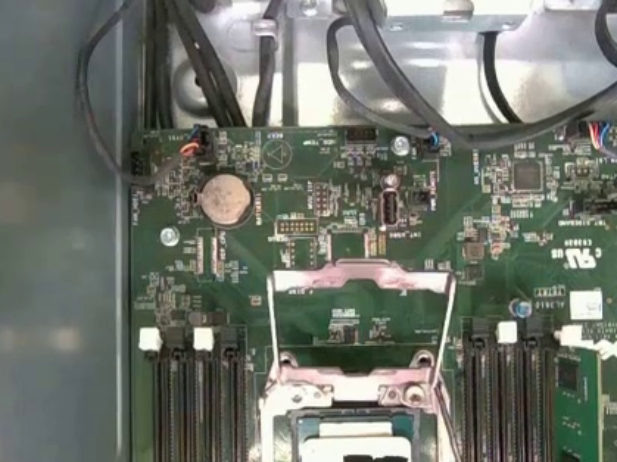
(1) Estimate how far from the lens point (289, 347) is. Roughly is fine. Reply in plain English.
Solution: Roughly 9 inches from the viewpoint.
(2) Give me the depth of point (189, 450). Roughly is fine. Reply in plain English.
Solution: Maybe 9 inches.
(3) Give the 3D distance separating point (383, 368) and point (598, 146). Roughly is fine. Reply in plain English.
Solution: My estimate is 5 inches.
